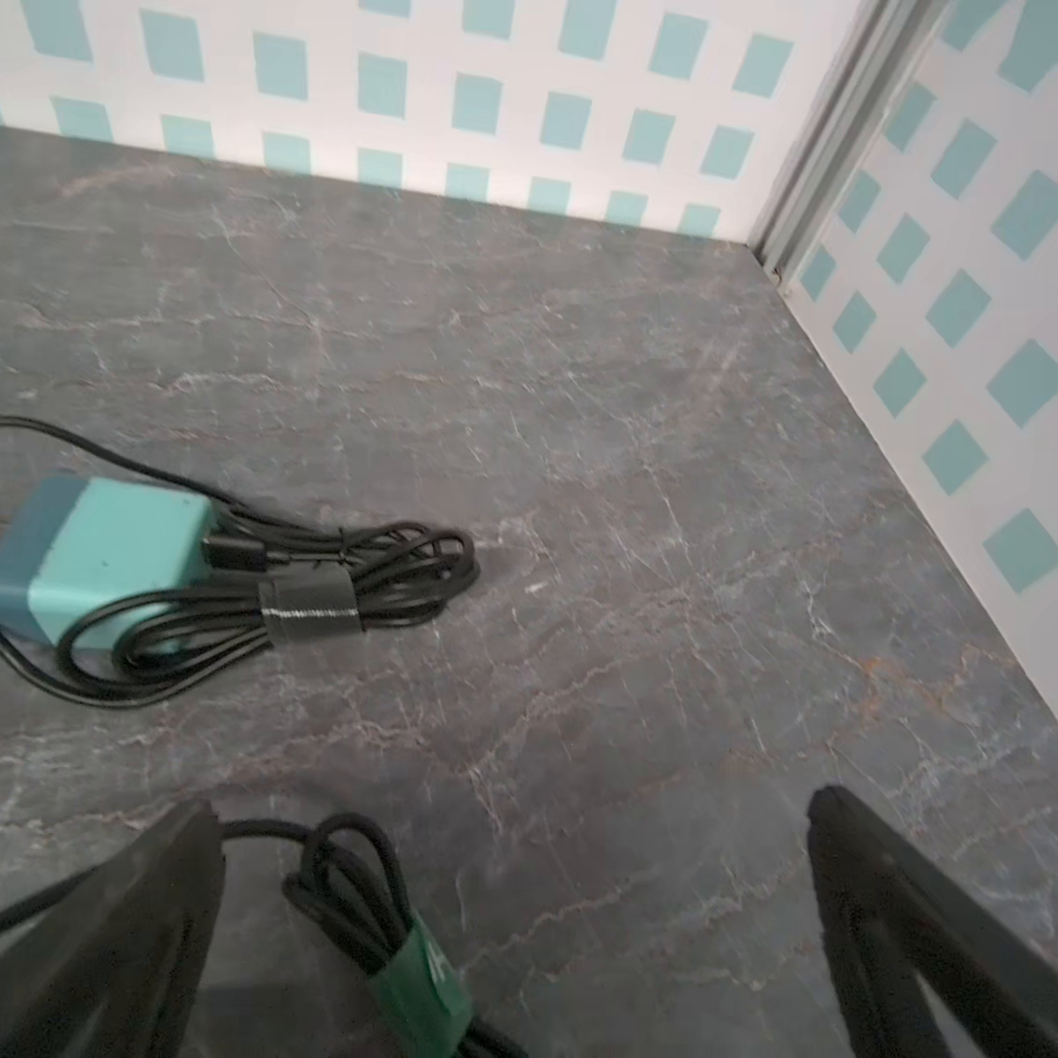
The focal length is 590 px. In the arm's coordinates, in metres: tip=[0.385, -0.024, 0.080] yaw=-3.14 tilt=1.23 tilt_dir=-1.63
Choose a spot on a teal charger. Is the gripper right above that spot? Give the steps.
Teal charger: pixel (100, 541)
Spot straight below the gripper: (455, 941)
Gap right in the image ≈ -0.107 m
Gap up in the image ≈ 0.076 m
Image right, in the arm's axes = (cos(yaw), sin(yaw)) = (cos(-3.14), sin(-3.14)) = (-1.000, -0.002)
Image up, in the arm's axes = (-sin(yaw), cos(yaw)) = (0.002, -1.000)
Move = gap right * image right + gap up * image up = -0.107 * (-1.000, -0.002) + 0.076 * (0.002, -1.000) = (0.107, -0.076) m
New position = tip + move = (0.385, -0.024) + (0.107, -0.076) = (0.492, -0.100) m
Distance to move = sqrt(0.107^2 + (-0.076)^2) = 0.131 m
Lined up (within 0.02 m)? 0.131 >= 0.02, so no
